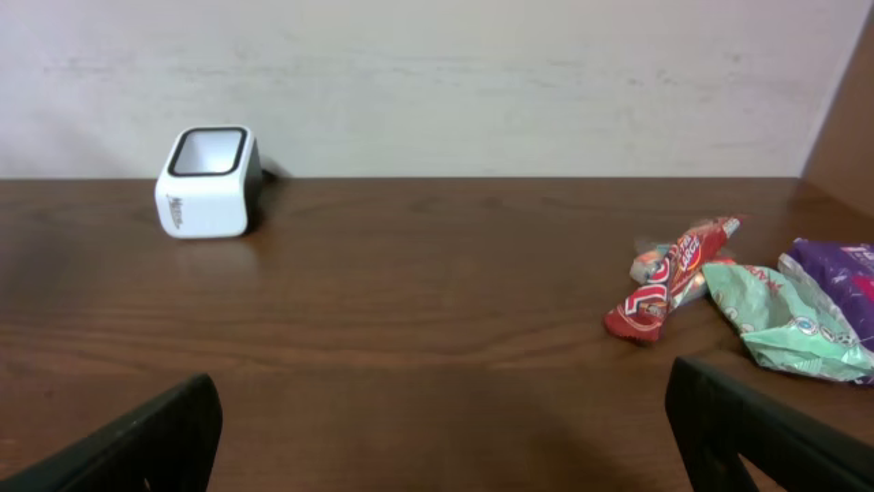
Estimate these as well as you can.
Q: is the purple packet at [839, 264] on the gripper's right side
A. No
B. Yes
A: B
Q: how far ahead of the gripper tips is the purple packet at [839, 264] along its axis
A. 245 mm
B. 113 mm
A: A
Q: sideways move needed to align with the red snack wrapper at [635, 319]?
A. 152 mm left
B. 152 mm right
A: B
Q: How far left/right must the TCP travel to sit in line with the green packet at [799, 342]?
A. 248 mm left
B. 248 mm right
A: B
Q: Forward gap along the tool axis between gripper tips and the green packet at [799, 342]?
A. 173 mm
B. 323 mm
A: A
